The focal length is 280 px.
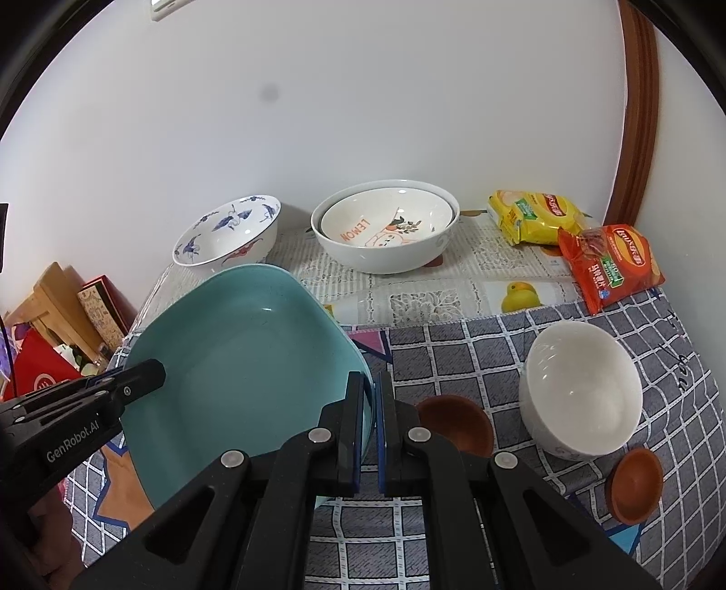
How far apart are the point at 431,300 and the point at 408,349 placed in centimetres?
6.9

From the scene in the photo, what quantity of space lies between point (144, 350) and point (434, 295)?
28.6 centimetres

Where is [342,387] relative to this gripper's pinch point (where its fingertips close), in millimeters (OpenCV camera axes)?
(-15, 4, 12)

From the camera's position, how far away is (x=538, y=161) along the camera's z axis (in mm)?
388

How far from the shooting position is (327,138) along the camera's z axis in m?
0.373

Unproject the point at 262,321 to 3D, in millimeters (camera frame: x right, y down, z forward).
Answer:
(-66, 7, 163)

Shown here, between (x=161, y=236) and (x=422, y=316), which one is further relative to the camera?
(x=161, y=236)

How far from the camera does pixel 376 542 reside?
15.5 cm

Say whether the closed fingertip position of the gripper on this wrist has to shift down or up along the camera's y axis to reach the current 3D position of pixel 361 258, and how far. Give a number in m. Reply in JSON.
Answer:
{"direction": "up", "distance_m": 0.093}

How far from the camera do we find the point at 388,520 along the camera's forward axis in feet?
0.509

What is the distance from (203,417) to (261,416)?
4.1cm

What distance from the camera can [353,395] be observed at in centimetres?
9.9

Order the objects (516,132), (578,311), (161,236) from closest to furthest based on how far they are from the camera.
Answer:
(578,311) < (516,132) < (161,236)

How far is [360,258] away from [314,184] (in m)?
0.208

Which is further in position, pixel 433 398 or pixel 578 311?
pixel 578 311

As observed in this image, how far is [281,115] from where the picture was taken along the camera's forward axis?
33.9cm

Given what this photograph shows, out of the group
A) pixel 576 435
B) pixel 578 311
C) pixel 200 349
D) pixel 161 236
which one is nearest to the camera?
pixel 200 349

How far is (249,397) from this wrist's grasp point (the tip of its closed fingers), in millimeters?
71

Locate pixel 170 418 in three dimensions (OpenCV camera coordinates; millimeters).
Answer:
(-124, 68, 133)

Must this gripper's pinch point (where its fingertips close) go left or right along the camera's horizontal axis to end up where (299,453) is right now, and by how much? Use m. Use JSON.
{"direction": "left", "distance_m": 0.020}

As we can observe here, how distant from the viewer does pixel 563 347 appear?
8.10 inches

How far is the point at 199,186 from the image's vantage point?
402 mm

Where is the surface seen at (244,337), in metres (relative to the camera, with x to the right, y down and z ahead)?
(-0.076, 0.017, 0.158)

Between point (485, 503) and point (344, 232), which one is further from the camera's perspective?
point (344, 232)

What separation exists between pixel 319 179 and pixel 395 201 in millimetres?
132

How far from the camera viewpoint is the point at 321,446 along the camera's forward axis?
0.232ft

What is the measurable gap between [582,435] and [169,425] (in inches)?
12.57
